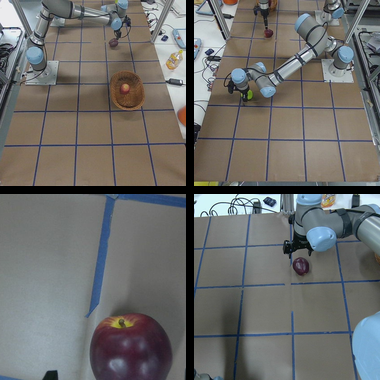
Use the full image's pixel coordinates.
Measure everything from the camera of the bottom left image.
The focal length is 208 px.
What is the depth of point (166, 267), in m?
0.227
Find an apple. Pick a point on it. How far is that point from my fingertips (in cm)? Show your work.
Where the fingertips would meet: at (120, 373), depth ~ 16.0 cm
Apple: at (130, 357), depth ~ 18.6 cm
Forward = object depth - fingertip depth = 18.6 - 16.0 = 2.6 cm
Right of the fingertips ~ 1.1 cm
Down from the fingertips ~ -0.5 cm
Straight-line distance = sqrt(forward**2 + right**2 + down**2) = sqrt(2.6**2 + 1.1**2 + (-0.5)**2) = 2.9 cm
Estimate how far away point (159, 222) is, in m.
0.221
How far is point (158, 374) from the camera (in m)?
0.193
